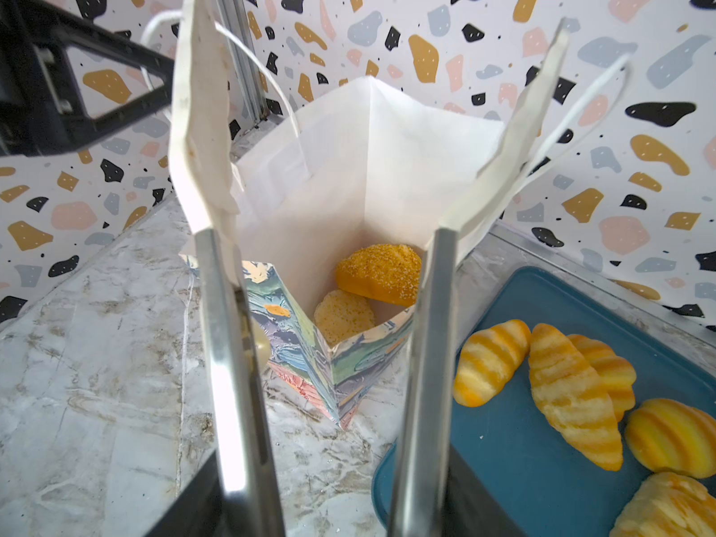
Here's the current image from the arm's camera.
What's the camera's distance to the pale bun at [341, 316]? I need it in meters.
Looks like 0.396 m.

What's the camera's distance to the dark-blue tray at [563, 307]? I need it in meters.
Looks like 0.447 m.

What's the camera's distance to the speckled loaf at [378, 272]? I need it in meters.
Looks like 0.342 m.

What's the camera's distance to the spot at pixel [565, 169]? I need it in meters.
Looks like 0.430 m.

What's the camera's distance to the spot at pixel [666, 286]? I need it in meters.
Looks like 0.463 m.

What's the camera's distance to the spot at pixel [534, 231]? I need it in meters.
Looks like 0.522 m.

